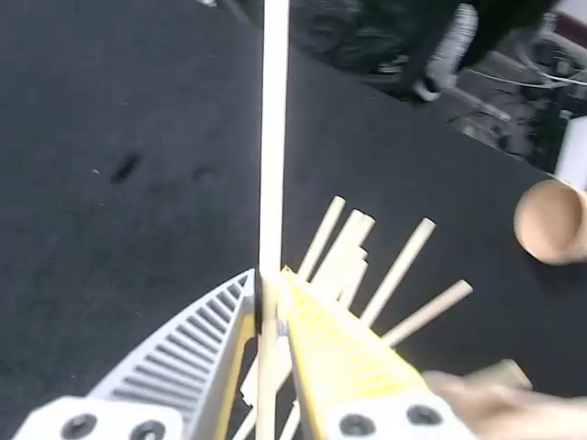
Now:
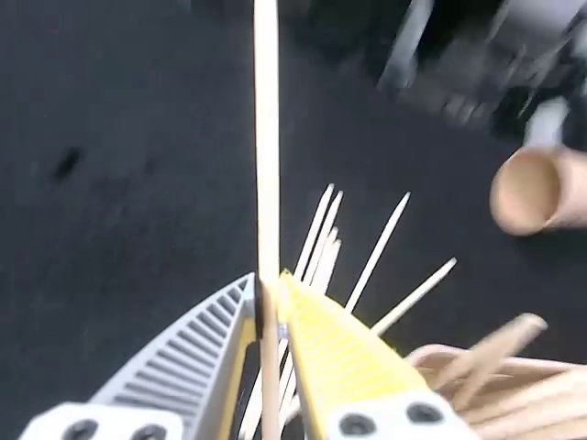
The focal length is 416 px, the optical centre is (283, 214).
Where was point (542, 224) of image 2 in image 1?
[564, 258]
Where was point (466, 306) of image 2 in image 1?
[478, 329]
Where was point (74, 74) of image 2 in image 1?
[134, 77]
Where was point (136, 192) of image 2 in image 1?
[184, 197]
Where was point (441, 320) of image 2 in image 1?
[452, 340]
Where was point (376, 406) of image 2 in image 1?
on the gripper
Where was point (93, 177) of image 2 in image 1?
[147, 179]
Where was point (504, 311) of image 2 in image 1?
[514, 337]
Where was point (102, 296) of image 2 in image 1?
[150, 291]
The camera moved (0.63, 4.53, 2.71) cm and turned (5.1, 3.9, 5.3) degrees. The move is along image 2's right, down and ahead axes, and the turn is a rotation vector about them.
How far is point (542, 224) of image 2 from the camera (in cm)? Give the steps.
In image 1: (564, 258)
Lens distortion: small
With the camera's turn undone = (564, 258) rotated by (-5.1, -3.9, -5.3) degrees = (532, 269)
Disparity in y = 269 - 224 = 45 px
Pixels from centre = 269 - 214 = 55 px
Depth = (focal length · move down - pixels from centre · move ahead) / disparity = (416 · 4.53 - 55 · 2.71) / 45 = (1884.48 - 149.05) / 45 = 1735.43 / 45 = 38.6 cm
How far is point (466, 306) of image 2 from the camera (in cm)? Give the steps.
In image 1: (478, 329)
Lens distortion: small
With the camera's turn undone = (478, 329) rotated by (-5.1, -3.9, -5.3) degrees = (460, 348)
Disparity in y = 348 - 306 = 42 px
Pixels from centre = 348 - 214 = 134 px
Depth = (focal length · move down - pixels from centre · move ahead) / disparity = (416 · 4.53 - 134 · 2.71) / 42 = (1884.48 - 363.14) / 42 = 1521.34 / 42 = 36.2 cm
